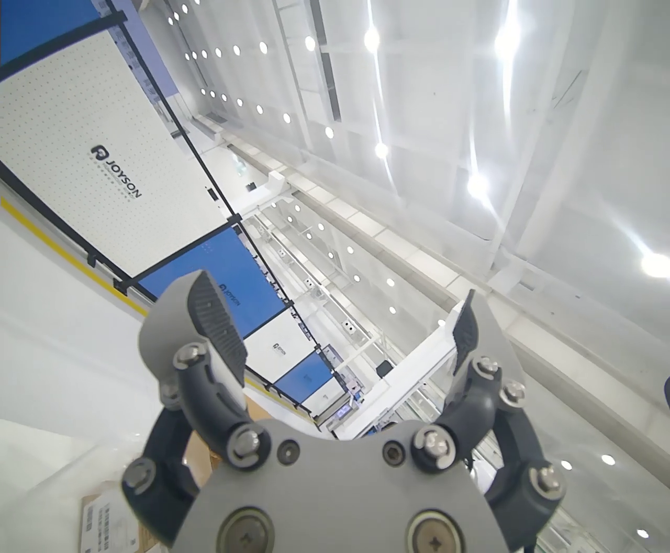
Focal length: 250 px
Query: How far back from the lens is the spot at pixel x=258, y=369?
Result: 12.6 feet
Query: How far from the spot at pixel x=432, y=346 is the spot at pixel x=258, y=369?
Result: 20.4 feet
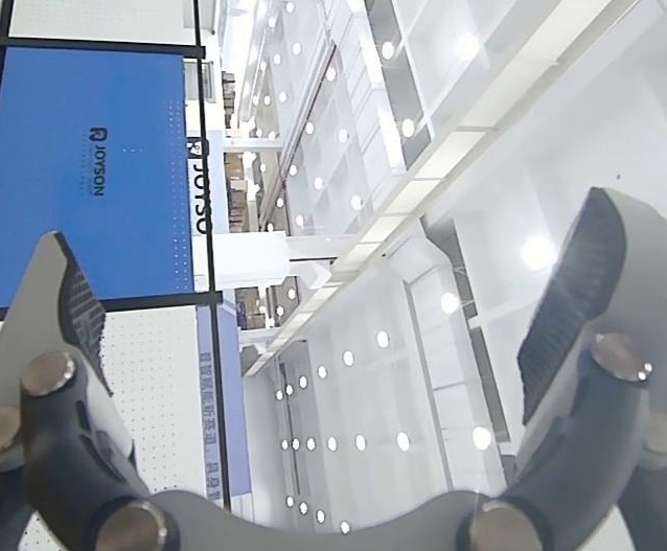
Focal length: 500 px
Query: How far back from the lens is the spot at pixel x=207, y=443?
Result: 7.5 feet
Query: How far from the spot at pixel x=207, y=443 is the spot at pixel x=189, y=394?
Result: 0.7 feet
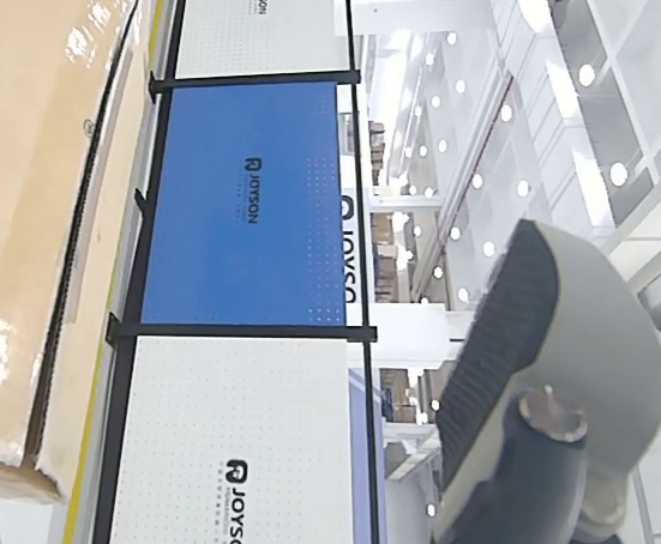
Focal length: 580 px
Query: How far back from the lens is the spot at pixel x=307, y=38?
Result: 10.2 feet
Query: How far from the spot at pixel x=227, y=149 is the spot at pixel x=24, y=231?
Result: 9.1 feet
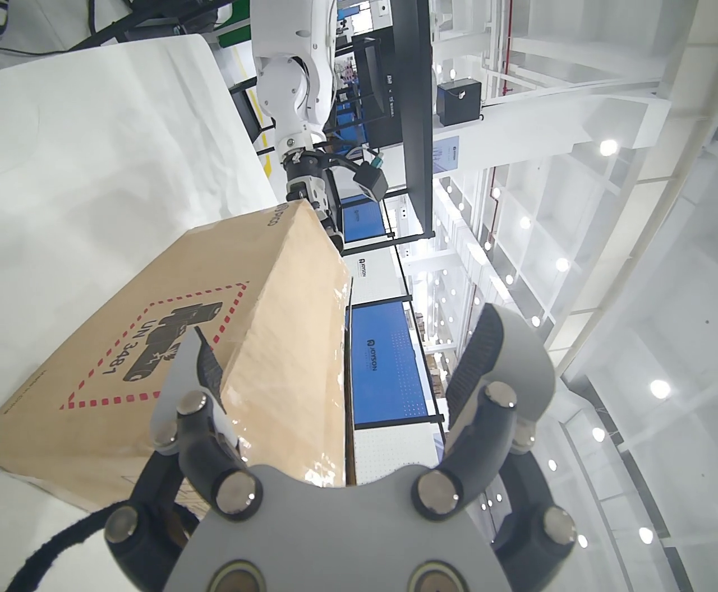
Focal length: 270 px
Query: How far back from the lens is the spot at pixel x=58, y=110?
Result: 0.7 feet
Query: How far from the spot at pixel x=58, y=110 is the spot at pixel x=113, y=319?
Result: 0.6 feet
